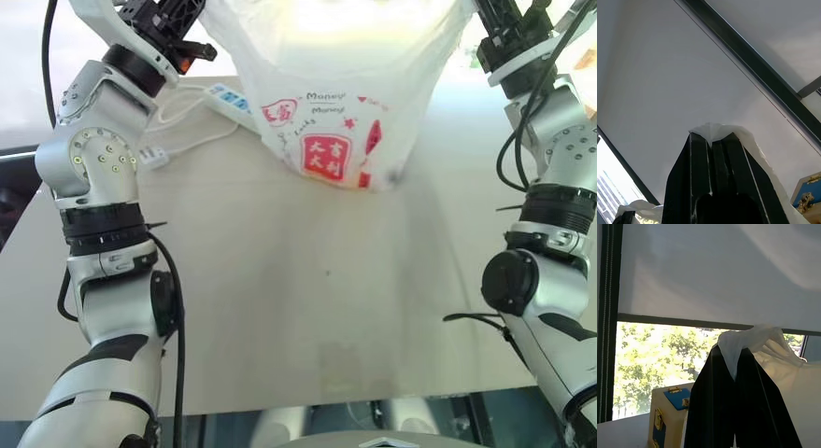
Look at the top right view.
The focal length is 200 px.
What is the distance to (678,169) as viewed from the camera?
73 millimetres

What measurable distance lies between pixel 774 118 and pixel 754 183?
809mm

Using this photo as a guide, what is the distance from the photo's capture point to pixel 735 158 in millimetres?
74

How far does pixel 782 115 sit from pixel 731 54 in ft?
1.050

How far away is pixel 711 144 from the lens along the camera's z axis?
84mm

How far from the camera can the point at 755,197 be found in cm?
6.3

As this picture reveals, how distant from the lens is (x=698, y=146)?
0.258 ft

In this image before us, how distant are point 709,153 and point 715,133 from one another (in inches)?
0.52

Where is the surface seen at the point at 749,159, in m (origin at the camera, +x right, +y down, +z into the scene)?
(0.015, 0.018, 0.079)

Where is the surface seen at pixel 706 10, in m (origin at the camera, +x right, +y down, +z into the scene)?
(-0.010, -0.428, 0.837)

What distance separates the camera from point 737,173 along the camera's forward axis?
2.69 inches

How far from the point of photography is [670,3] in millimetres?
873

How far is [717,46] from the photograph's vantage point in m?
0.850

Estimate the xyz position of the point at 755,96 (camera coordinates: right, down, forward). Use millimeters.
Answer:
(188, -66, 845)

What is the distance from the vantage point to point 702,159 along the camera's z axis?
7.2 centimetres
